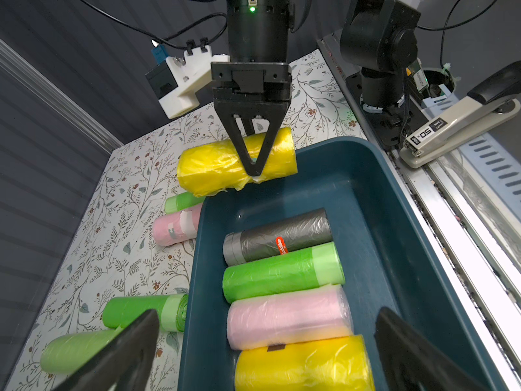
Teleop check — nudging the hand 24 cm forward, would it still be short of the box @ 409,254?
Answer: No
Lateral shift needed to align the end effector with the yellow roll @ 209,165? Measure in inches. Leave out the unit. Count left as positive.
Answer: +2.4
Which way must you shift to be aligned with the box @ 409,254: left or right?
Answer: right
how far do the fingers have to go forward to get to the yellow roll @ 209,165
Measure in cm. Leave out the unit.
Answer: 16.3
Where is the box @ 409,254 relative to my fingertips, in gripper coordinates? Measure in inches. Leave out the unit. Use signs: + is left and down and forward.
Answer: [-5.6, +2.3, +4.2]
